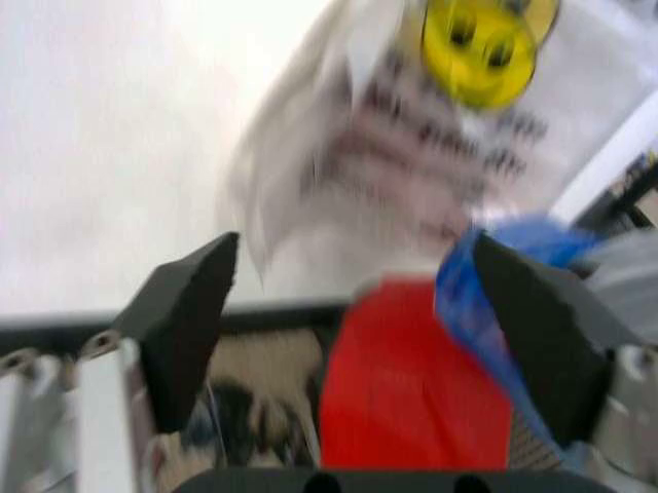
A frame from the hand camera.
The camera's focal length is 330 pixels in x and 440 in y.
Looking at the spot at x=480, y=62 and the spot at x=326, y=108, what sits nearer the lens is the spot at x=326, y=108.
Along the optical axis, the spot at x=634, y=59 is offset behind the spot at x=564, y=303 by 18 cm.
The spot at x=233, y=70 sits 23 cm from the camera.
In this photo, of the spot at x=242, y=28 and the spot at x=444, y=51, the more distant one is the spot at x=444, y=51.
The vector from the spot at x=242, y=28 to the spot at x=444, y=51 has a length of 15 cm.
